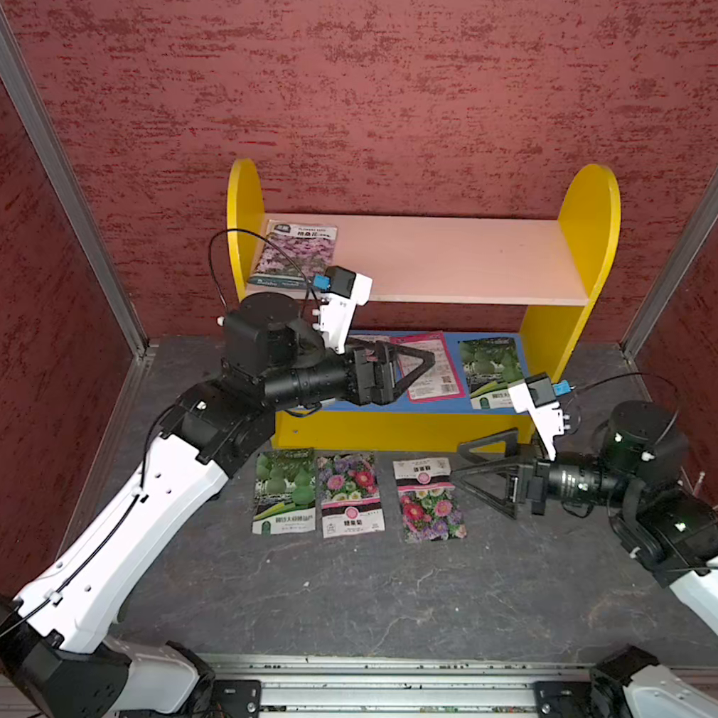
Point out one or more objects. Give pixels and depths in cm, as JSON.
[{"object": "aster seed bag top", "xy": [350, 504], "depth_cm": 96.6}, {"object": "green gourd seed bag", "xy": [284, 502], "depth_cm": 96.8}]
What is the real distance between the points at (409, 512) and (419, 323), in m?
0.482
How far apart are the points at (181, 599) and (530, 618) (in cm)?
57.8
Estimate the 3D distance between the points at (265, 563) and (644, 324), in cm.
99.1
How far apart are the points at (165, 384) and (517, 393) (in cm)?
85.7
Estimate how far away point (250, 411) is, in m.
0.484
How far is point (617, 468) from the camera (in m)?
0.528
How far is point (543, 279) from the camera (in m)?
0.760
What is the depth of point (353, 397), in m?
0.556
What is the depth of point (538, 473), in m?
0.542
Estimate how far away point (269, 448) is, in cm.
103.5
